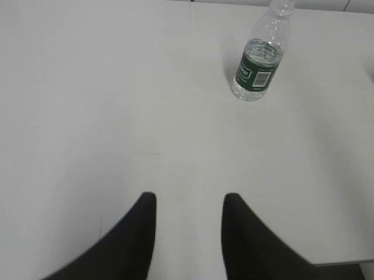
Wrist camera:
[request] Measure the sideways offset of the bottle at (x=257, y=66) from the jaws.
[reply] Right by 9.9cm.
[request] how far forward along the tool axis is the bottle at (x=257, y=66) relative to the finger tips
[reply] ~32.7cm.
